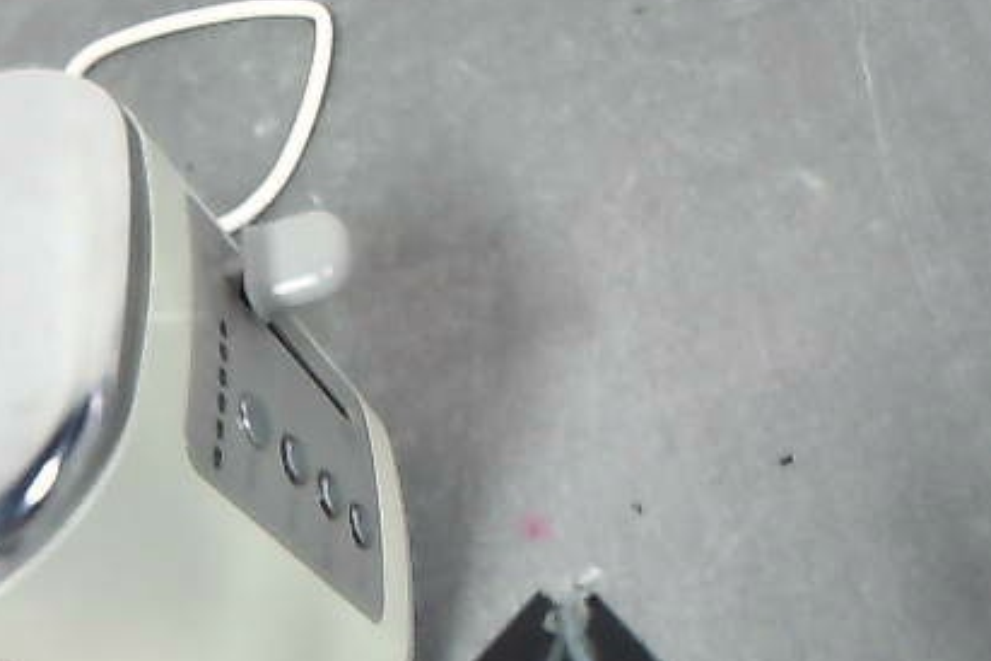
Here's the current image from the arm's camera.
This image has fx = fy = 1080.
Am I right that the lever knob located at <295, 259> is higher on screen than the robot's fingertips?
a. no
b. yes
b
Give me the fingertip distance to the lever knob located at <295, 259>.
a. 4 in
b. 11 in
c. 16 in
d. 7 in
d
